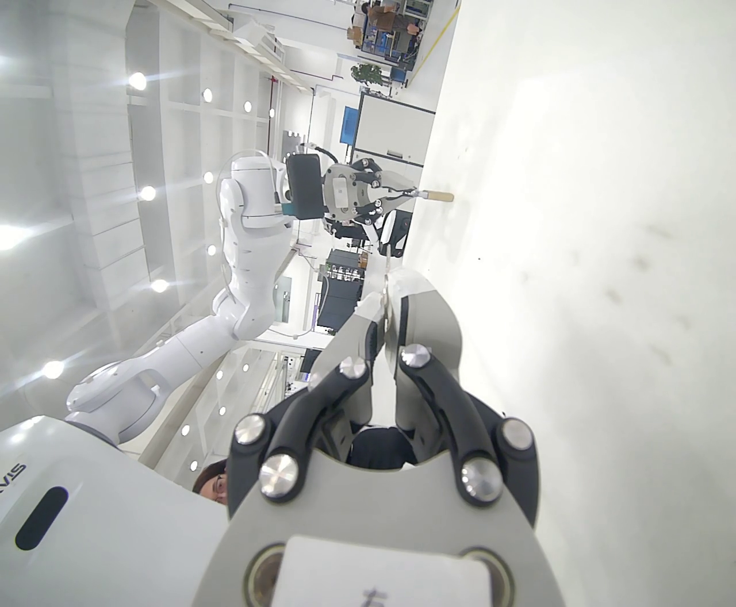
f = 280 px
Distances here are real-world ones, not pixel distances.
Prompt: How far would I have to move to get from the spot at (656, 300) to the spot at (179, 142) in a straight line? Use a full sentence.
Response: As the crow flies, the spot at (656, 300) to the spot at (179, 142) is 533.5 centimeters.

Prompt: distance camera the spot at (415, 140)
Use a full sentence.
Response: From where the picture was taken, the spot at (415, 140) is about 233.5 centimeters away.

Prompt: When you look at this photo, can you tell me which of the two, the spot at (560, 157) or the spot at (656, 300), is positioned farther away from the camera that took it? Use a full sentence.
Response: Measured from the camera, the farther of the spot at (560, 157) and the spot at (656, 300) is the spot at (560, 157).

